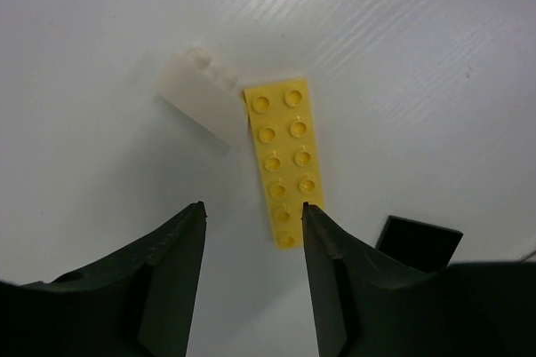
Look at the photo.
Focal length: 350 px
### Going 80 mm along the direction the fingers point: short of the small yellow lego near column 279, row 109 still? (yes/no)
no

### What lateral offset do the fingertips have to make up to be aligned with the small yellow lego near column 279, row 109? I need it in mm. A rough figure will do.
13 right

